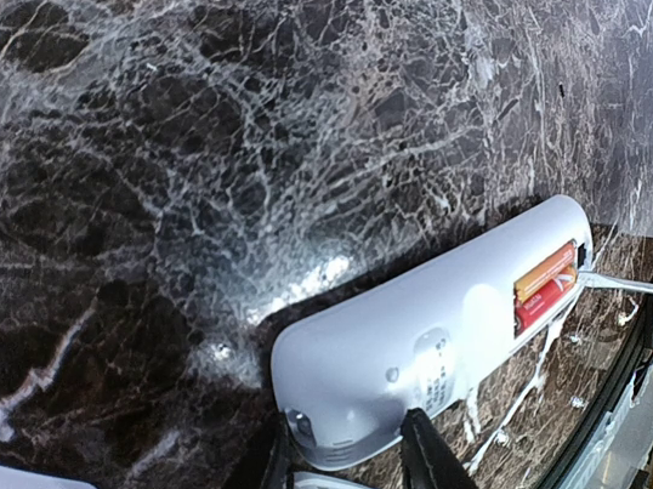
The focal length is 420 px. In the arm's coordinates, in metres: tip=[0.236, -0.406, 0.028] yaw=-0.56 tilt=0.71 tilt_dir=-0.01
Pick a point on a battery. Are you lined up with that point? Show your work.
Battery: at (531, 284)
Spot straight below the gripper: (347, 428)
Gap right in the picture ≈ 0.068 m
Gap up in the picture ≈ 0.026 m
Picture right, in the arm's axes = (cos(yaw), sin(yaw)) = (cos(-0.56), sin(-0.56)) = (0.847, -0.531)
Picture up, in the arm's axes = (-sin(yaw), cos(yaw)) = (0.531, 0.847)
Move = gap right × picture right + gap up × picture up = 0.068 × (0.847, -0.531) + 0.026 × (0.531, 0.847) = (0.071, -0.014) m
New position = tip + move = (0.236, -0.406) + (0.071, -0.014) = (0.307, -0.420) m
Distance to move = √(0.071² + (-0.014)²) = 0.072 m
Lined up (within 0.02 m)? 0.072 ≥ 0.02, so no
